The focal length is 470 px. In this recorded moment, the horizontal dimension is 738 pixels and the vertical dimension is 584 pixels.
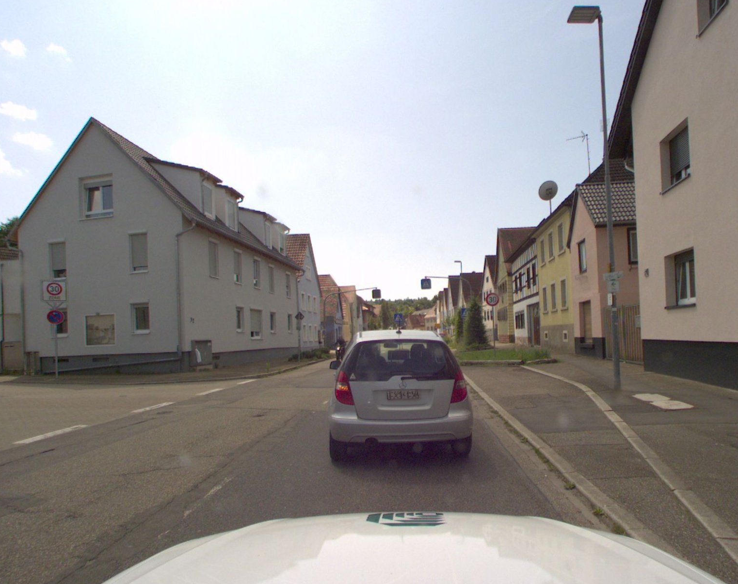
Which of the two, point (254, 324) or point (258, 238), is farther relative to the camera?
point (258, 238)

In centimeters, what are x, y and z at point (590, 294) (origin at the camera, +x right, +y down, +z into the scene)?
(921, 16, 1901)

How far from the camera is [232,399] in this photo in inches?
463

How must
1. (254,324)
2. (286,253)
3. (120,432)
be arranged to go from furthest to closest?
(286,253) → (254,324) → (120,432)

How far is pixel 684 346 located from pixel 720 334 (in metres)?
1.62

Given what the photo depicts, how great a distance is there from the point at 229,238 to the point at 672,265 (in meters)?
19.6

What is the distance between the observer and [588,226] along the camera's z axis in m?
19.1

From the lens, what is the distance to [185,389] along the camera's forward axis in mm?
14863

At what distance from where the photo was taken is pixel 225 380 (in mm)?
17592

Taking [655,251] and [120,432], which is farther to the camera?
[655,251]

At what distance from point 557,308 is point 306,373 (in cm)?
1419

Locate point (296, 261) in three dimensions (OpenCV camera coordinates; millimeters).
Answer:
(-5678, -2257, 38749)

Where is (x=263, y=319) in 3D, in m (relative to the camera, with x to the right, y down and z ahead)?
(-6.34, 1.72, 29.04)

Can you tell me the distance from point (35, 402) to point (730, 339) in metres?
15.9

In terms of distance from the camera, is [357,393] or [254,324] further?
[254,324]

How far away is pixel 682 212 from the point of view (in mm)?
10385

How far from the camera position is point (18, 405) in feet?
38.6

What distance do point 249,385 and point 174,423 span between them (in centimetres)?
688

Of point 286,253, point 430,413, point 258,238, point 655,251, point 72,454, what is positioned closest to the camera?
point 430,413

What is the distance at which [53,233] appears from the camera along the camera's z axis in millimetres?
22808

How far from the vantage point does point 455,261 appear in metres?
46.0

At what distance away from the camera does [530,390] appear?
11120mm

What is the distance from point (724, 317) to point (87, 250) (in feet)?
78.1
